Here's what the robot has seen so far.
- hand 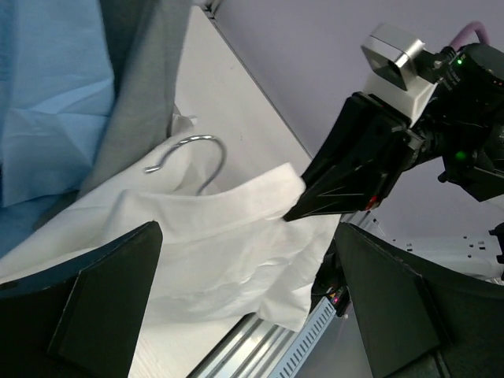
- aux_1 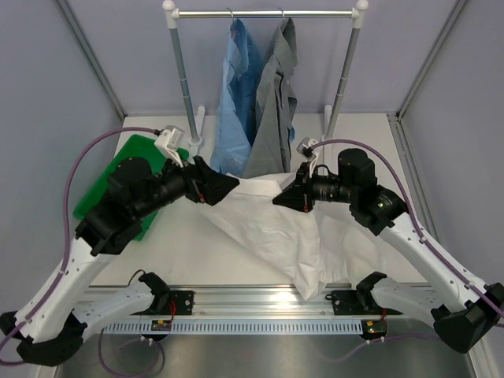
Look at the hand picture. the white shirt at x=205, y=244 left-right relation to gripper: Left
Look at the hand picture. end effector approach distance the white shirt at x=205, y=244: 5 cm
